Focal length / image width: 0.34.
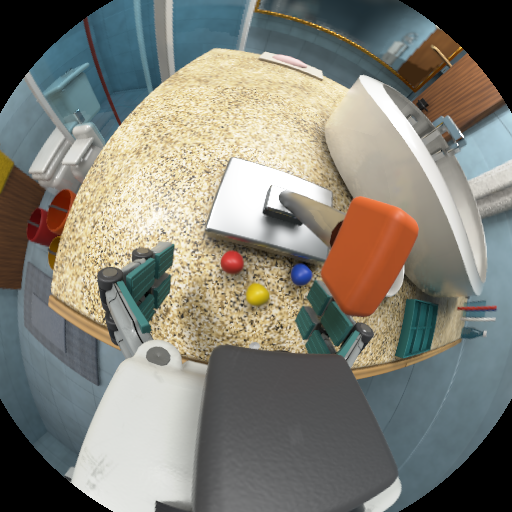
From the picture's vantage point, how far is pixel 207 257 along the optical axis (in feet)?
0.601

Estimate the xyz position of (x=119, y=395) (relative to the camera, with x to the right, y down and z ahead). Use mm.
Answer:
(-33, 33, 23)

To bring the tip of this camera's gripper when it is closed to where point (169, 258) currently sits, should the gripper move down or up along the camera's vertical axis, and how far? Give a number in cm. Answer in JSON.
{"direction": "up", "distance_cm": 2.5}

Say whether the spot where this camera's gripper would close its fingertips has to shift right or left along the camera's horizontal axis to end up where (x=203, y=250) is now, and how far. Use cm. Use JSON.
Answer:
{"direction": "left", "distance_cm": 4.3}

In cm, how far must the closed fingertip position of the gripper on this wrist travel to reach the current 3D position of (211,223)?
6.9

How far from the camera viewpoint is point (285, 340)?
0.186 m

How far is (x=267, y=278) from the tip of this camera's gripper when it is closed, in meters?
0.053

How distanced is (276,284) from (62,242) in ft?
1.005

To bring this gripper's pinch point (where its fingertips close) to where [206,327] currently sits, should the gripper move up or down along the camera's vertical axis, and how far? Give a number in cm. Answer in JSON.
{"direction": "down", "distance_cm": 4.9}

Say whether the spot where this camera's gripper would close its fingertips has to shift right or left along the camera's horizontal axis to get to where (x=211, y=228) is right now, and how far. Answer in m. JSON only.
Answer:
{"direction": "left", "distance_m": 0.030}

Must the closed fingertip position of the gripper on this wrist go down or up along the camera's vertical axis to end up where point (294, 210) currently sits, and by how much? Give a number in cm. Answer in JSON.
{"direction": "up", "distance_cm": 5.6}

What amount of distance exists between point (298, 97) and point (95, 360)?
1.733 meters

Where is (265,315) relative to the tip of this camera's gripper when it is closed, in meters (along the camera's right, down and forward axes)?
(0.024, 0.038, 0.040)

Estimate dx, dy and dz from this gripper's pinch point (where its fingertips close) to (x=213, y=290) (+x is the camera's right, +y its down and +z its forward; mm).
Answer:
(-31, 9, 33)

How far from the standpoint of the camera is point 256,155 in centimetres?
21.5

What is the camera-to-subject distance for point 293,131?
23.9 cm

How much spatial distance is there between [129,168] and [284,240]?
0.227 m

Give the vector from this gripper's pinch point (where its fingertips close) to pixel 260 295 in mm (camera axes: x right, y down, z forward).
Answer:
(17, 11, 19)

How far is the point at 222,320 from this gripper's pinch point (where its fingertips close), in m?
0.056

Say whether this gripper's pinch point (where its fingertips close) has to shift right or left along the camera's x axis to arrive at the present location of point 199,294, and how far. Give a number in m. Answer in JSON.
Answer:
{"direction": "left", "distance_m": 0.046}
